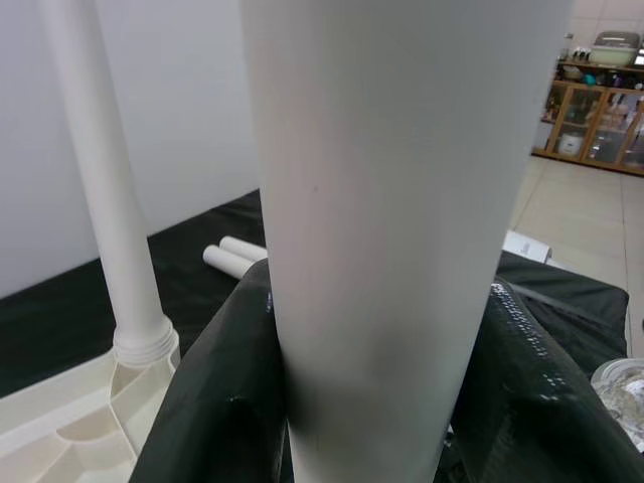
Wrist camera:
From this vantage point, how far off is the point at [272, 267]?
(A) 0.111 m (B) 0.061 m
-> (B) 0.061 m
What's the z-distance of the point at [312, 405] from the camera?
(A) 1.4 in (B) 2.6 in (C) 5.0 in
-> (B) 2.6 in
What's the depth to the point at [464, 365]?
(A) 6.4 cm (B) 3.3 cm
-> (A) 6.4 cm
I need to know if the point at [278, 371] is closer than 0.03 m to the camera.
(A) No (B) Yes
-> (A) No
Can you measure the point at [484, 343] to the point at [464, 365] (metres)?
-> 0.005 m
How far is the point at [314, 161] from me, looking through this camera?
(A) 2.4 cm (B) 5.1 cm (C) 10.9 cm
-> (B) 5.1 cm
